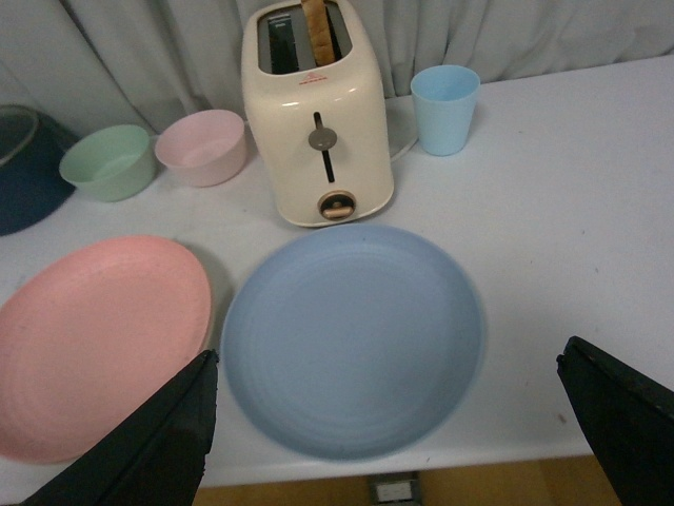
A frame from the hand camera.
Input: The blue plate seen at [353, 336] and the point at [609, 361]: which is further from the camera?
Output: The blue plate seen at [353, 336] lies farther out.
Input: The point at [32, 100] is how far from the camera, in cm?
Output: Estimated at 55.0 cm.
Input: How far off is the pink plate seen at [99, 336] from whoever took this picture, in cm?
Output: Looks like 41.6 cm.
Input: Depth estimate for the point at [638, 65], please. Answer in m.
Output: Maybe 0.556 m.
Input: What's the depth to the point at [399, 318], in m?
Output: Estimated at 0.380 m.
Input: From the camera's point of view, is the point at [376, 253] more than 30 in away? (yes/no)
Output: no
